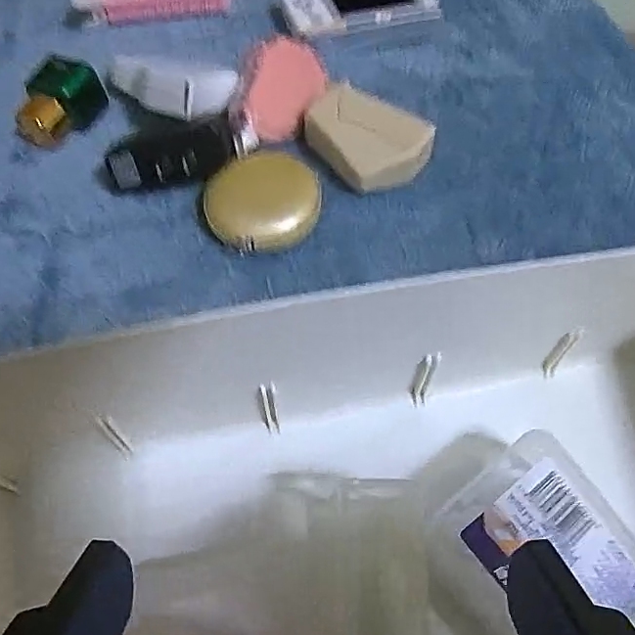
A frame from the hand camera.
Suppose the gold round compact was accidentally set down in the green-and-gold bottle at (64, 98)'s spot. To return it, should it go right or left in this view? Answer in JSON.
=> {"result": "right"}
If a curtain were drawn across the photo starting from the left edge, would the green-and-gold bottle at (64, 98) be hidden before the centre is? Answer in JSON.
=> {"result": "yes"}
